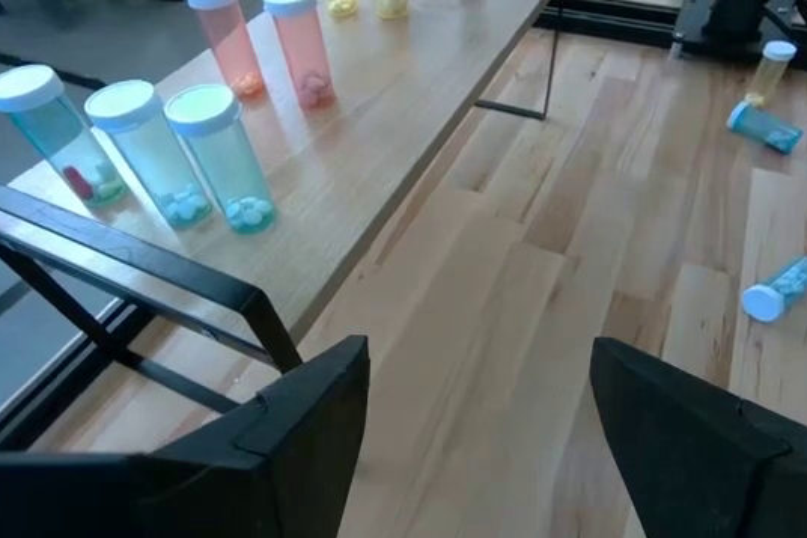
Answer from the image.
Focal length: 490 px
Keeping the white cap at 204,110 still, would the gripper need to go left to be in line with it? Answer yes or no.
Answer: yes
To put the white cap at 204,110 where the bottle at 23,91 is, should it go right or left in the photo?
Answer: left
